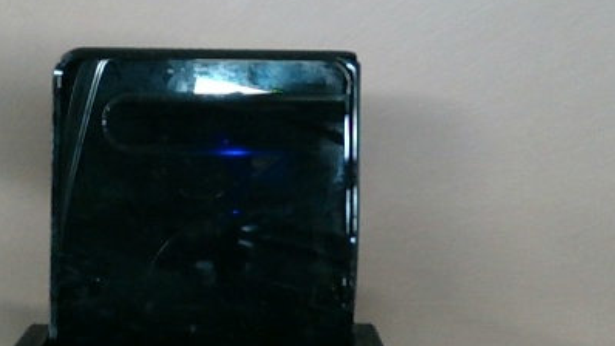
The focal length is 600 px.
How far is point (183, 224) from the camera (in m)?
0.131
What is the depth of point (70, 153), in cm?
13.2
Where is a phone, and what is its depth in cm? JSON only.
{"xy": [204, 179], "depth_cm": 13.1}
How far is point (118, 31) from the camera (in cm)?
17.6
